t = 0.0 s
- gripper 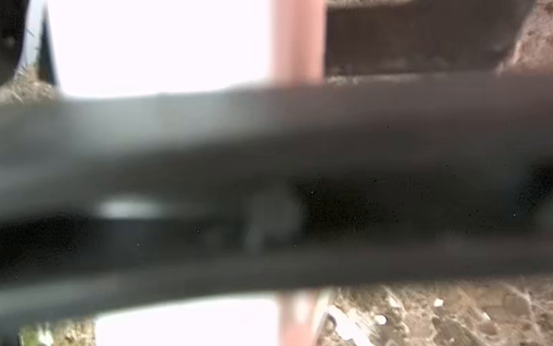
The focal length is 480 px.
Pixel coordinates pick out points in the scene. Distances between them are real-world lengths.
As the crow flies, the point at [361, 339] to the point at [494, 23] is 221 millimeters.
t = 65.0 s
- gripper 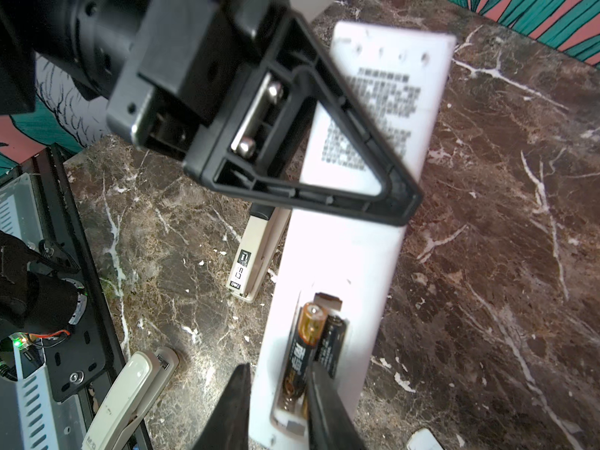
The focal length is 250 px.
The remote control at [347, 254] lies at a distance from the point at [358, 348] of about 38 millimeters.
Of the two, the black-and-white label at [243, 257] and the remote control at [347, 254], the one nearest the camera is the remote control.
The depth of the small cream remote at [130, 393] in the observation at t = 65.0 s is 226 millimeters.
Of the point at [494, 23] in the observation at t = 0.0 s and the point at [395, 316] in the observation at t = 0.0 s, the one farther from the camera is the point at [395, 316] in the observation at t = 0.0 s.
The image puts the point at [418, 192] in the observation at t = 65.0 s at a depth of 102 millimeters.
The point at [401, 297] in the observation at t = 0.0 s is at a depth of 276 millimeters.
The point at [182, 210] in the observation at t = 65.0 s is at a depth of 356 millimeters.
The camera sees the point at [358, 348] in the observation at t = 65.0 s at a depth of 110 millimeters.
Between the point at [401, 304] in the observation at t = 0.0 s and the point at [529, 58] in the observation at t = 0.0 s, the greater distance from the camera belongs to the point at [529, 58] in the observation at t = 0.0 s.
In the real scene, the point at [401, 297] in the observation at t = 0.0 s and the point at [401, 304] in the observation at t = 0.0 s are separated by 4 millimeters, point to point.
